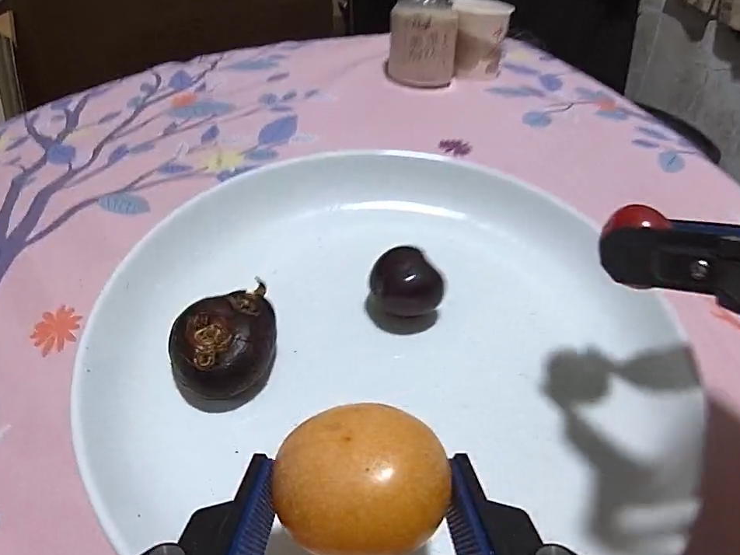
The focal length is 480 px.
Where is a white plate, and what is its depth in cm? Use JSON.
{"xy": [561, 375], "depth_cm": 20.0}
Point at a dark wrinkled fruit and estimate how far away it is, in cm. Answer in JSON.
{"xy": [220, 344], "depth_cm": 17.6}
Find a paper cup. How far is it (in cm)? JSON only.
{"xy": [479, 18], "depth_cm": 37.9}
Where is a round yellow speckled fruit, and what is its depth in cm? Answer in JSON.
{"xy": [363, 477], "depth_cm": 10.1}
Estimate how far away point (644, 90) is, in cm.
130.8
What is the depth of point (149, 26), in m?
0.90
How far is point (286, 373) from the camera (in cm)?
19.6
